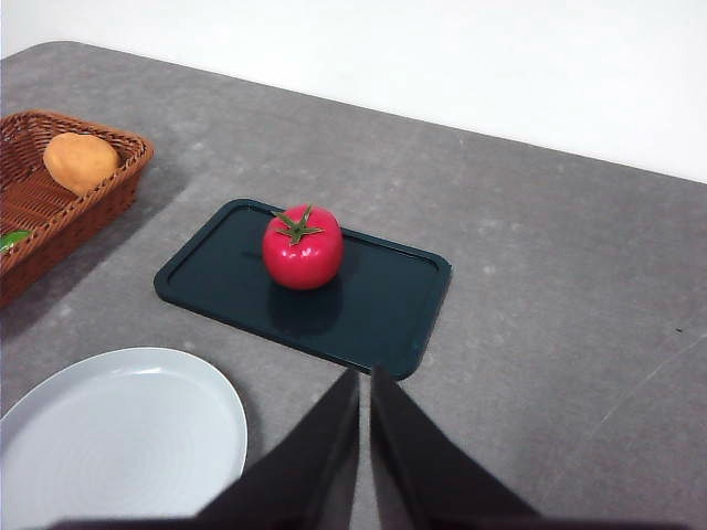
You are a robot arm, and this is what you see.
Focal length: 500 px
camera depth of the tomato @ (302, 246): 45 cm
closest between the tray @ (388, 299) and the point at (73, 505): The point at (73, 505)
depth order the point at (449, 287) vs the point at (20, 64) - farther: The point at (20, 64)
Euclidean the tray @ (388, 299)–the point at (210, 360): 17 cm
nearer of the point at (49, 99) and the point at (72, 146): The point at (72, 146)
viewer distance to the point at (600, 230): 59 cm
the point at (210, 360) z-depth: 44 cm
